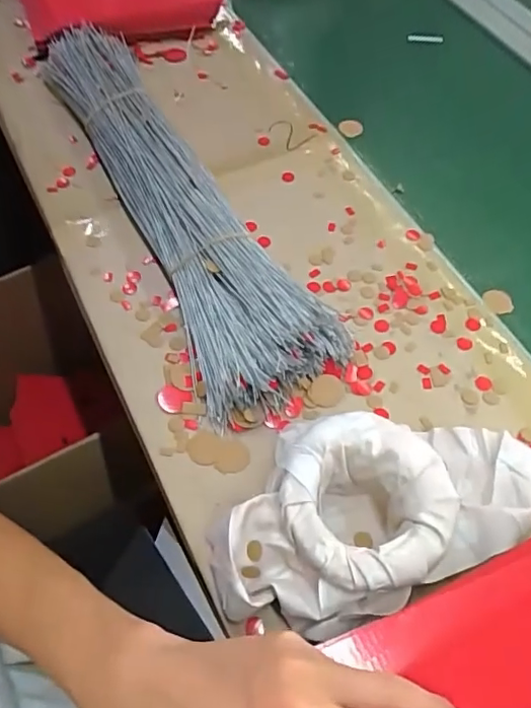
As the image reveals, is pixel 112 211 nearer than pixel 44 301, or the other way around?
pixel 112 211

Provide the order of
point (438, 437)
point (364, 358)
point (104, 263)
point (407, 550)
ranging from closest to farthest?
point (407, 550), point (438, 437), point (364, 358), point (104, 263)

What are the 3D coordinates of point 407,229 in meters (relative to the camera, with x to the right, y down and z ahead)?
(0.144, -0.125, 0.582)

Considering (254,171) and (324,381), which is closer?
(324,381)

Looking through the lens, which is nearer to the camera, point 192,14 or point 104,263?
point 104,263

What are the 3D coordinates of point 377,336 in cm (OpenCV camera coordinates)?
(10.1, -1.5, 51.1)

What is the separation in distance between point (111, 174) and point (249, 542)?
415 millimetres

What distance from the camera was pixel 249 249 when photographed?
20.26 inches

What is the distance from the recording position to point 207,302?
50.0 cm

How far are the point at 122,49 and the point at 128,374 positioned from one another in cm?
45.1

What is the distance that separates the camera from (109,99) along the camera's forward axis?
2.120 ft

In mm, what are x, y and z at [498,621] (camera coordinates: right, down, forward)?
(112, 129, 263)

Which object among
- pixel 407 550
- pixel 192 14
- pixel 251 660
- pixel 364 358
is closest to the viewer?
pixel 251 660

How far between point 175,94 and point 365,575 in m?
0.603

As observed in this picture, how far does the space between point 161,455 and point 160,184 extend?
27.9 cm

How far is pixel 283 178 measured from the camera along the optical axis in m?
0.634

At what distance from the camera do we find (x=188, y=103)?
2.328 ft

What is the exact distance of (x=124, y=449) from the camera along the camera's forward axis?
100.0 cm

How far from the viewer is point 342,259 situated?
0.565 metres

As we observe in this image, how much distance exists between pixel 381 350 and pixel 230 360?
13.8 cm

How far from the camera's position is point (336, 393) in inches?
18.88

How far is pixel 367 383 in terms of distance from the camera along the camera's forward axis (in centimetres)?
48.7

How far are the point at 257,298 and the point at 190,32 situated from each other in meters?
0.475
